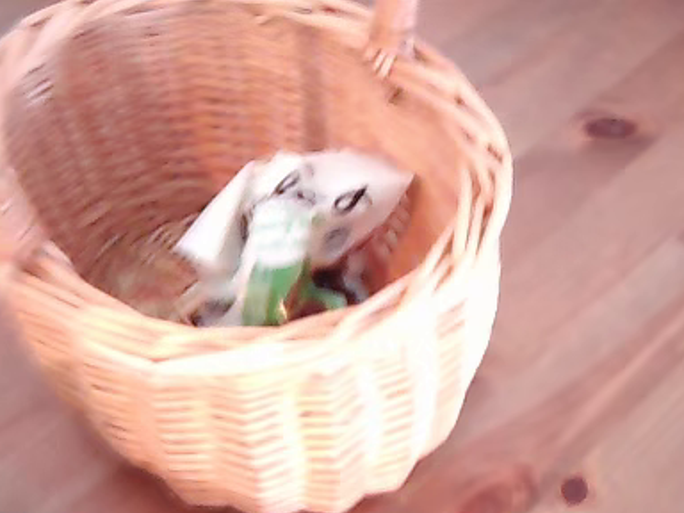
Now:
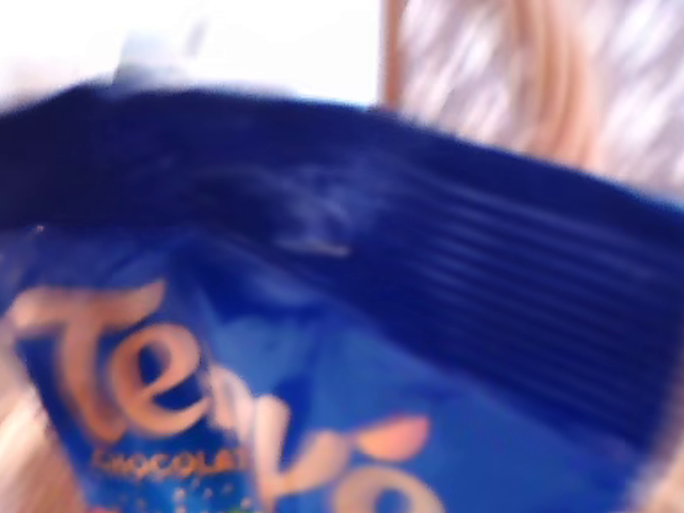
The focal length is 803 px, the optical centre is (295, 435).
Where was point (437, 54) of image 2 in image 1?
out of view
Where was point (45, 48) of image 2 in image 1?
out of view
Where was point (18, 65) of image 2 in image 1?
out of view
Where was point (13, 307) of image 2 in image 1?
out of view
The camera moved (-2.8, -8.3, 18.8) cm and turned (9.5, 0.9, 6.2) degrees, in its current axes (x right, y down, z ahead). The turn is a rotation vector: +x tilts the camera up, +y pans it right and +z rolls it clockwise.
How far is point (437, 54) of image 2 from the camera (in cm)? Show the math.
In image 1: out of view, so can't triangulate
Estimated depth ≈ 54.2 cm
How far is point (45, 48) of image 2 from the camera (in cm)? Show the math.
In image 1: out of view, so can't triangulate
Estimated depth ≈ 44.2 cm
